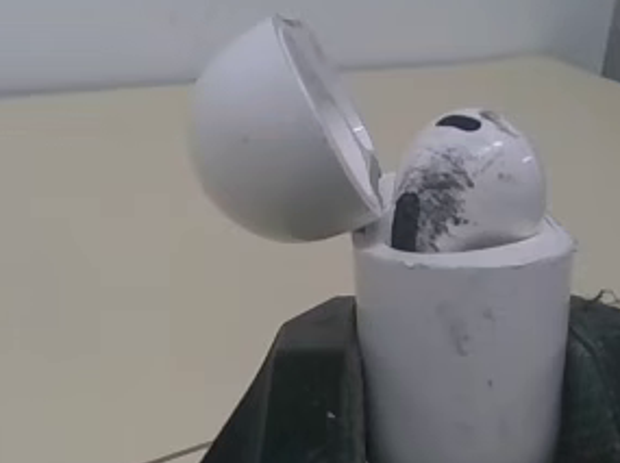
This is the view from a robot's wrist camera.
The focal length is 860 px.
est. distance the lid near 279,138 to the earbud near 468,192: 0.7in
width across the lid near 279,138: 0.6in
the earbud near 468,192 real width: 0.5in
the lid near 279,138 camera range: 2.8in
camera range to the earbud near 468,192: 3.0in
